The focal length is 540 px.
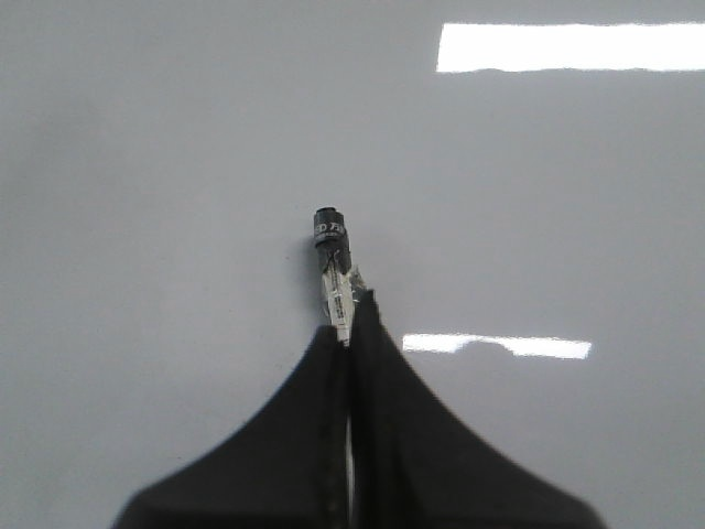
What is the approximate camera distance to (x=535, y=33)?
1.291 ft

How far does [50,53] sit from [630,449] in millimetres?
468

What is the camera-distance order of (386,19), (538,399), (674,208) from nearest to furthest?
(538,399) → (674,208) → (386,19)

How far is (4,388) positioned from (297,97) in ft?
0.858

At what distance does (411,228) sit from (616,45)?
0.203 meters

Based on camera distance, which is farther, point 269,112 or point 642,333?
point 269,112

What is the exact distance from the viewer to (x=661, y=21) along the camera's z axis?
15.58 inches

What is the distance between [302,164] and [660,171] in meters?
0.242

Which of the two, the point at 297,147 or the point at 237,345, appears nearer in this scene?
the point at 237,345

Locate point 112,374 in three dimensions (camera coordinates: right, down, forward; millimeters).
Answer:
(-147, 82, 332)

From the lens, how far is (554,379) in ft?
1.088

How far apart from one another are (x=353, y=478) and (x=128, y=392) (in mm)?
269

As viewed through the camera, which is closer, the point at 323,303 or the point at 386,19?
the point at 323,303

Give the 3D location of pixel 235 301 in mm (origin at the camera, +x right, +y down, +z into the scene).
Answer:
(-75, 39, 341)

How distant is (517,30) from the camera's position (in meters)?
0.395

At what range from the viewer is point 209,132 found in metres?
0.373

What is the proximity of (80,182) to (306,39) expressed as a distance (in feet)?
0.606

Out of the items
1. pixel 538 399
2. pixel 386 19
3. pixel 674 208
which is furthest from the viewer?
pixel 386 19

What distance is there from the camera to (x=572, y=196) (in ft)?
1.180

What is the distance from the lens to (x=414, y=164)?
1.199 feet

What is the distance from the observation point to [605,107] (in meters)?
0.378

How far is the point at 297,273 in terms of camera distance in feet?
1.133

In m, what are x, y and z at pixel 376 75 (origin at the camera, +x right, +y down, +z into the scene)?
(0.016, -0.117, 0.384)
